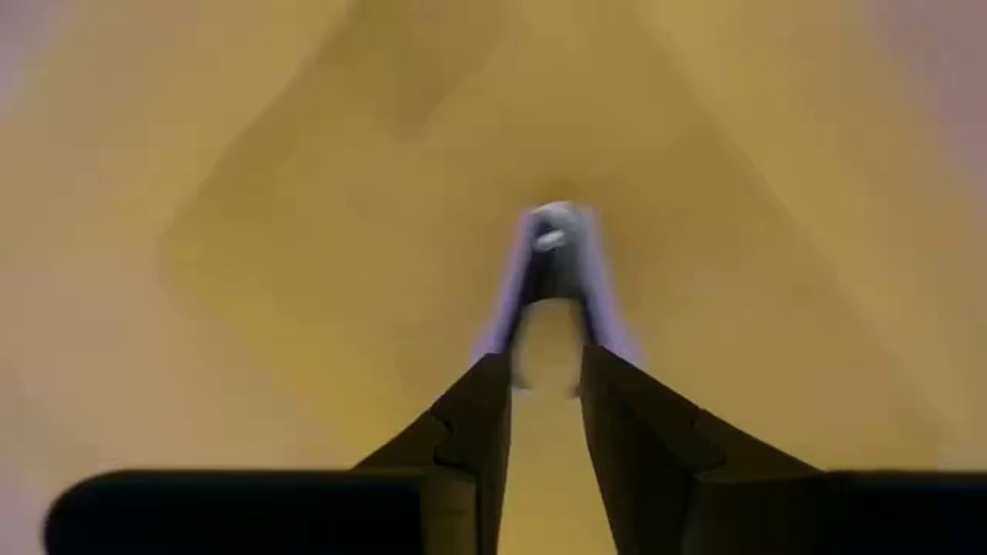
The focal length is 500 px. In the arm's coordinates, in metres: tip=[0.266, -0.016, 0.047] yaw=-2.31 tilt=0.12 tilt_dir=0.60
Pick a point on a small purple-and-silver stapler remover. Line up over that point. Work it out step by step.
Small purple-and-silver stapler remover: at (551, 265)
Spot straight below the gripper: (547, 290)
Error right in the picture ≈ 0.001 m
Error up in the picture ≈ 0.008 m
Picture right, in the arm's axes = (cos(yaw), sin(yaw)) = (cos(-2.31), sin(-2.31)) = (-0.674, -0.739)
Picture up, in the arm's axes = (-sin(yaw), cos(yaw)) = (0.739, -0.674)
Move = error right · picture right + error up · picture up = 0.001 · (-0.674, -0.739) + 0.008 · (0.739, -0.674) = (0.005, -0.006) m
Goal = tip + move = (0.266, -0.016) + (0.005, -0.006) = (0.271, -0.022) m
Distance to move = √(0.005² + (-0.006)²) = 0.008 m
Lined up to begin with (within 0.02 m)? 0.008 < 0.02, so yes
